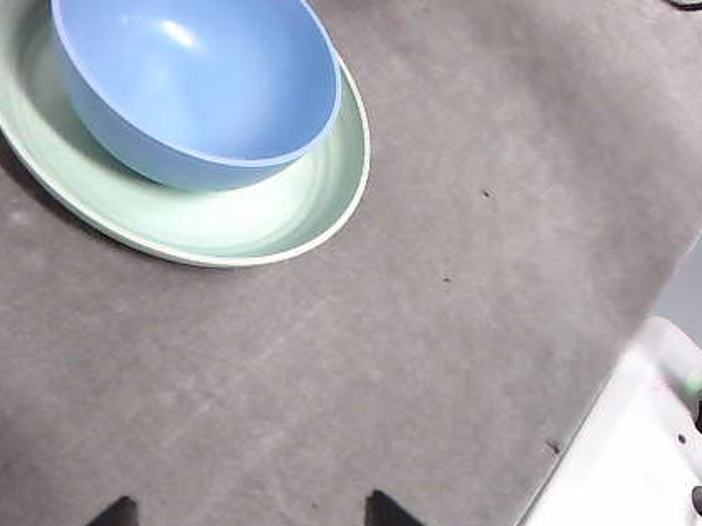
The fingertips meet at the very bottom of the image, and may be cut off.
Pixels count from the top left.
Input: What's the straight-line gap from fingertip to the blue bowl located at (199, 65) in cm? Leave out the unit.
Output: 33.5
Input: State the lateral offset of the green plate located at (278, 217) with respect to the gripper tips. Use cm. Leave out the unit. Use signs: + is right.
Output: 1.1
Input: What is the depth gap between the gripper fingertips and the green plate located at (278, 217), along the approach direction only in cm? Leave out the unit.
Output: 28.0
